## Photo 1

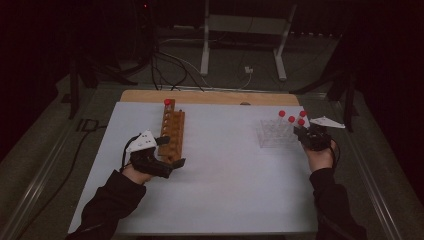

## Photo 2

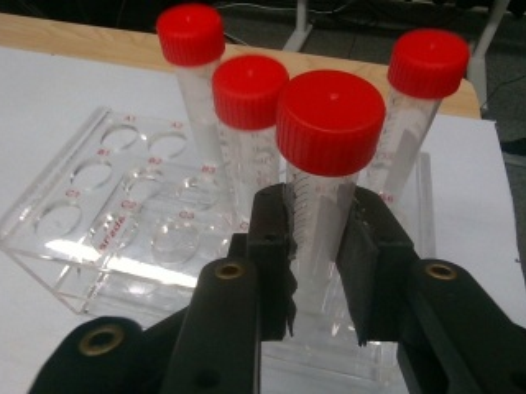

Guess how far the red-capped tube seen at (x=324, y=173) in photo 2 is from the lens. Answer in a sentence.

Seen from the camera, the red-capped tube seen at (x=324, y=173) in photo 2 lies at a depth of 0.058 m.

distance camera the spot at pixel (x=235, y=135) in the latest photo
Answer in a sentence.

The spot at pixel (x=235, y=135) in the latest photo sits 0.100 m from the camera.

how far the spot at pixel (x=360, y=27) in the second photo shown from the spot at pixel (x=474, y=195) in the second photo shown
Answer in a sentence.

The distance from the spot at pixel (x=360, y=27) in the second photo shown to the spot at pixel (x=474, y=195) in the second photo shown is 1.667 m.

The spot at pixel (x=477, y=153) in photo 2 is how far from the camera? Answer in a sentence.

The spot at pixel (x=477, y=153) in photo 2 sits 0.247 m from the camera.

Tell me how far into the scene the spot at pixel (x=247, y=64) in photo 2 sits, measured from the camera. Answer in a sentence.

The spot at pixel (x=247, y=64) in photo 2 sits 0.096 m from the camera.

